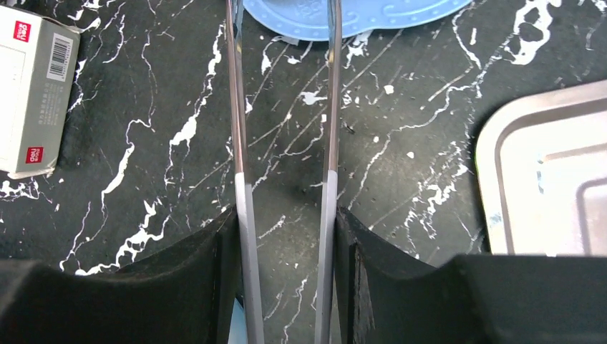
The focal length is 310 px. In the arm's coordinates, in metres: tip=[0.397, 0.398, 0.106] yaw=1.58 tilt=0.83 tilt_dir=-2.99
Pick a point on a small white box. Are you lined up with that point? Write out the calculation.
Small white box: pixel (39, 42)
Spot straight below the gripper: (309, 192)
Gap right in the image ≈ -0.181 m
Gap up in the image ≈ 0.105 m
Image right, in the arm's axes = (cos(yaw), sin(yaw)) = (cos(1.58), sin(1.58)) = (-0.009, 1.000)
Image up, in the arm's axes = (-sin(yaw), cos(yaw)) = (-1.000, -0.009)
Move = gap right × image right + gap up × image up = -0.181 × (-0.009, 1.000) + 0.105 × (-1.000, -0.009) = (-0.103, -0.182) m
New position = tip + move = (0.397, 0.398) + (-0.103, -0.182) = (0.294, 0.216) m
Distance to move = √((-0.103)² + (-0.182)²) = 0.209 m
Lined up (within 0.02 m)? 0.209 ≥ 0.02, so no
